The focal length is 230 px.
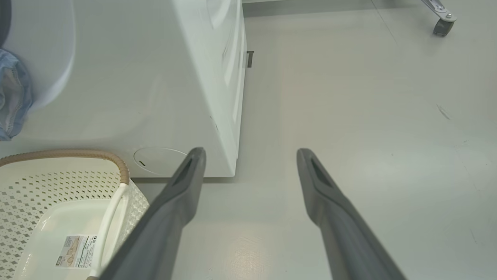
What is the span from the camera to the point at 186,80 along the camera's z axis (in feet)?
0.755

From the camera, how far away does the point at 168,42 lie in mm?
196

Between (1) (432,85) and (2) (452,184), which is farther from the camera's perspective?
(1) (432,85)

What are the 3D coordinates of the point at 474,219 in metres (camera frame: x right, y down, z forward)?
(0.351, 0.124, 0.362)

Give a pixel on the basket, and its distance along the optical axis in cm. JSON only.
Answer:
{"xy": [33, 210], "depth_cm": 39.8}

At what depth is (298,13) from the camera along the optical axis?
0.772m

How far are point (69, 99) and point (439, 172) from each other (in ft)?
1.870

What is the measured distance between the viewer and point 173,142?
321 mm

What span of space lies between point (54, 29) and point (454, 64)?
785mm

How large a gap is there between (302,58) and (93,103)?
0.524m

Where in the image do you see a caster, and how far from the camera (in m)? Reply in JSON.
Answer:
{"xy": [442, 24], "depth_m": 0.624}

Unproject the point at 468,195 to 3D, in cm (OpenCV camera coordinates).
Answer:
(36.2, 9.2, 38.4)

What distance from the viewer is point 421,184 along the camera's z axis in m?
0.403

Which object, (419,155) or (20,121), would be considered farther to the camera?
(419,155)

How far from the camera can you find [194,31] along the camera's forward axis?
208 mm

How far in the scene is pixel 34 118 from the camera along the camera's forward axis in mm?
283

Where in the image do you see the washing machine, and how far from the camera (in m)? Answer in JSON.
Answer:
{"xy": [128, 57], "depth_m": 0.209}

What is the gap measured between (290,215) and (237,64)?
0.296m

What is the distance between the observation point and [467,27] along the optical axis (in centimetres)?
65.4
